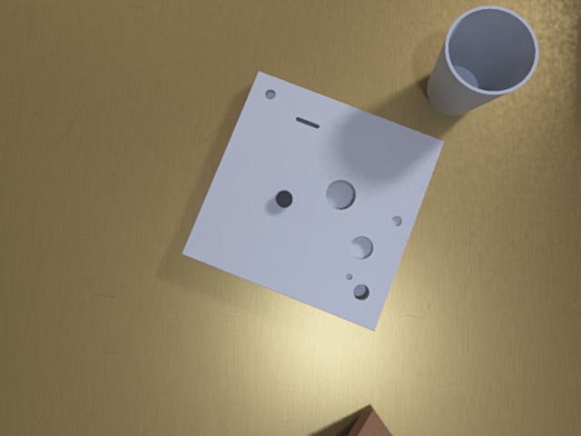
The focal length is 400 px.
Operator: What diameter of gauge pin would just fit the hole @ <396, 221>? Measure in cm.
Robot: 1.1 cm.
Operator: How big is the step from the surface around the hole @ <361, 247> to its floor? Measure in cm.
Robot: 0.6 cm.
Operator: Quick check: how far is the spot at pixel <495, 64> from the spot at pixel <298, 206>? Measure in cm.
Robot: 25.3 cm.
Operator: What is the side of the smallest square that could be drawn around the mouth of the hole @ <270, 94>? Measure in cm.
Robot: 1.2 cm.
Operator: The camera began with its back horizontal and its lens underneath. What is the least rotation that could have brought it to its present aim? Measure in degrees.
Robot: 6°.
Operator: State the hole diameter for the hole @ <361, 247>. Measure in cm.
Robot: 2.4 cm.
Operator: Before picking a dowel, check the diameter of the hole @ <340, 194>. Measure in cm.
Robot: 3.2 cm.
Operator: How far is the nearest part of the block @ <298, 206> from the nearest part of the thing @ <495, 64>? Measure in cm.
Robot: 3.5 cm.
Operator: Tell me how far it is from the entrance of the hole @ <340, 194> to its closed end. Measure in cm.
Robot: 1.4 cm.
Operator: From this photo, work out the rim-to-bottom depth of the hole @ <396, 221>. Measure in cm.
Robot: 0.4 cm.
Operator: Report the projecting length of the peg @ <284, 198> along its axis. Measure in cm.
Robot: 0.7 cm.
